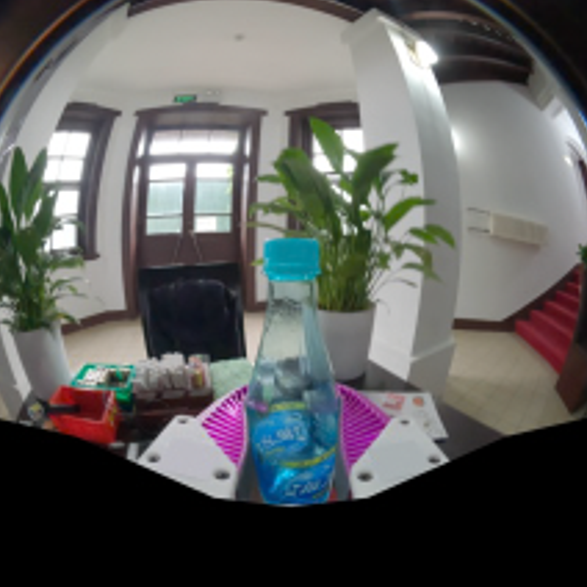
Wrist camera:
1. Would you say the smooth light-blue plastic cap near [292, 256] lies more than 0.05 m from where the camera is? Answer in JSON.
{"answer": true}
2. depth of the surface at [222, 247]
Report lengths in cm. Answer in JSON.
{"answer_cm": 337.7}
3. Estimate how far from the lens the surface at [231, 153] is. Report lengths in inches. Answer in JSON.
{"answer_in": 119.4}
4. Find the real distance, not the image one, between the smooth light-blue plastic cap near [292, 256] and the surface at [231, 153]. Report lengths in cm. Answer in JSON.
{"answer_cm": 367.7}
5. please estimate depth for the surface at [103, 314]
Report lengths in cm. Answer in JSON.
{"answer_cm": 249.0}
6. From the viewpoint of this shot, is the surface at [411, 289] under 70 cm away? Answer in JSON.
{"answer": false}
